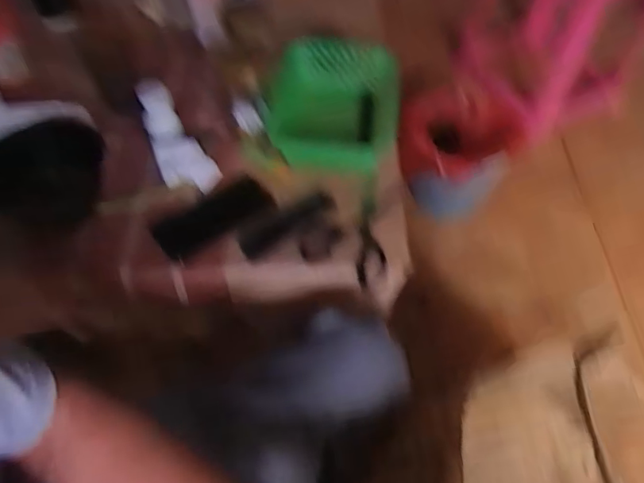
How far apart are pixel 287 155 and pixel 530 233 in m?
0.72

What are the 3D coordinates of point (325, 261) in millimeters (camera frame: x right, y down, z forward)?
(5, 27, 679)

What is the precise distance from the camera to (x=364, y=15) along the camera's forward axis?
99.6 cm

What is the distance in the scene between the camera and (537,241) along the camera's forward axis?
119.2cm

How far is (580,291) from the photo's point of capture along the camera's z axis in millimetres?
1149

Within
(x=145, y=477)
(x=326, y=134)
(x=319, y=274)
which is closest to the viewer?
(x=145, y=477)

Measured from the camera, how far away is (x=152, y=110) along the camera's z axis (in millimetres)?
724

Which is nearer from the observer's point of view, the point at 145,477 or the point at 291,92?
the point at 145,477

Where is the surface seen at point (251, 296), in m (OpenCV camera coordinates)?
(-0.094, 0.073, 0.678)

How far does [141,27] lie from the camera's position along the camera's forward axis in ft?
3.23

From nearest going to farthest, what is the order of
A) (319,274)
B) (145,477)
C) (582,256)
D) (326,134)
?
1. (145,477)
2. (319,274)
3. (326,134)
4. (582,256)

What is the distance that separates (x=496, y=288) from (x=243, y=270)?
76.5 cm

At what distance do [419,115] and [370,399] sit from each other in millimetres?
791

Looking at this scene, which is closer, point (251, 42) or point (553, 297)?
point (251, 42)

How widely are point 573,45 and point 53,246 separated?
47.00 inches

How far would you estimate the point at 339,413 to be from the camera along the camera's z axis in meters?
0.50

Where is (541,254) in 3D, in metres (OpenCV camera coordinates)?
(0.512, 0.030, 1.187)

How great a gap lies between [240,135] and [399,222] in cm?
27.8

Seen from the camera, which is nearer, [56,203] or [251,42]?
[56,203]

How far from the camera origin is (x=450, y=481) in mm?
423

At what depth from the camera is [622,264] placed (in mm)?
1140

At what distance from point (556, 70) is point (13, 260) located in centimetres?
121.2

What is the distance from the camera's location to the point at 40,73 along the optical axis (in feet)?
2.85
